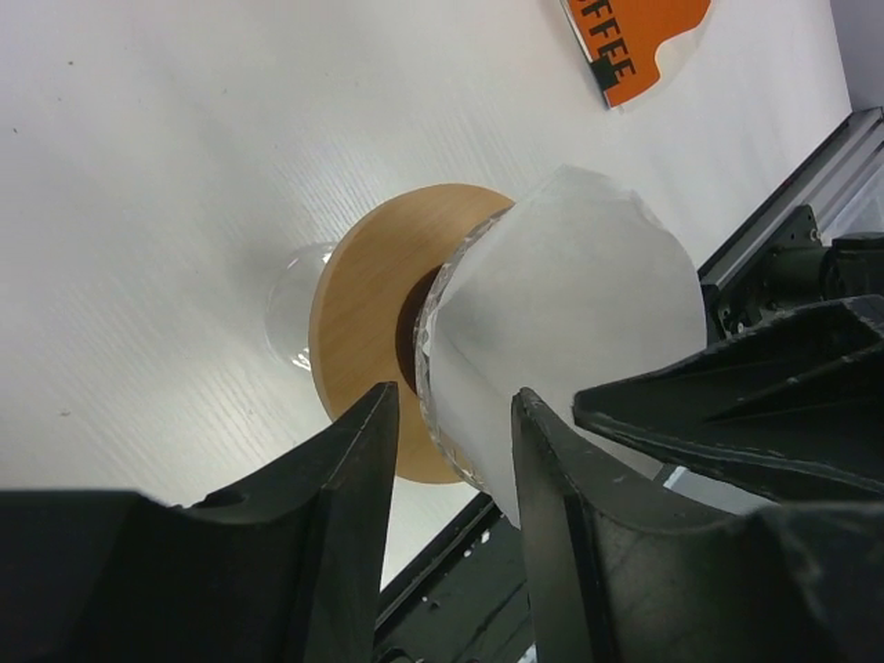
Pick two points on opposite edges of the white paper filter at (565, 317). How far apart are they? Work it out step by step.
Physical size ≈ 9.5 cm
Opposite edges: (442, 435), (660, 226)
Apparent size = sqrt((660 - 442)^2 + (435 - 226)^2) = 302 px
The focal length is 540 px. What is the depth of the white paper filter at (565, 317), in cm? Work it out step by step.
Depth = focal length * physical size / apparent size = 540 * 9.5 / 302 = 17.0 cm
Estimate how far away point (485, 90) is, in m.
0.377
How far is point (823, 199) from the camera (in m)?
0.629
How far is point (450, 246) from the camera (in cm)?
20.8
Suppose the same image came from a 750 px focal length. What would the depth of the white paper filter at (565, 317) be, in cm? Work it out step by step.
Depth = focal length * physical size / apparent size = 750 * 9.5 / 302 = 23.6 cm
